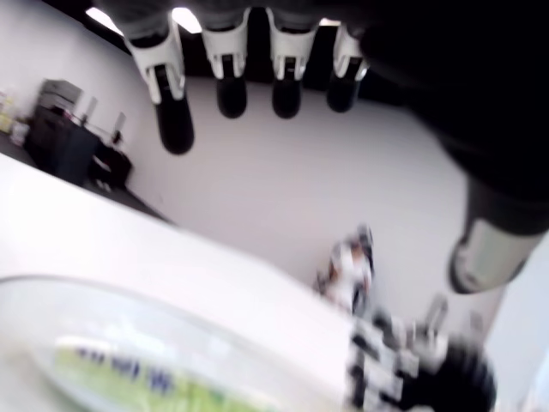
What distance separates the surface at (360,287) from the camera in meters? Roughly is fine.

3.9m

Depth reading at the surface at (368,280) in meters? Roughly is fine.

3.9m

